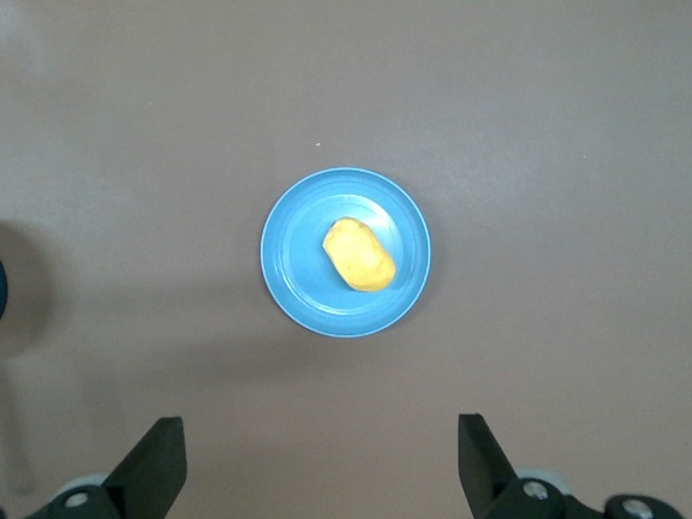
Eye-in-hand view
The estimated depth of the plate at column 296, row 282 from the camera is 56 centimeters.
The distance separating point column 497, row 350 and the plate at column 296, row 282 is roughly 26 centimeters.
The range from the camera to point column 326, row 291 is 56 centimeters.
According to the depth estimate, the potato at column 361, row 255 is 50 centimeters from the camera.
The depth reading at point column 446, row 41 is 53 centimeters.
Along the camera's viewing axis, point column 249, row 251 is 56 centimeters out.
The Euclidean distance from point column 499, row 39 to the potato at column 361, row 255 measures 30 centimeters.
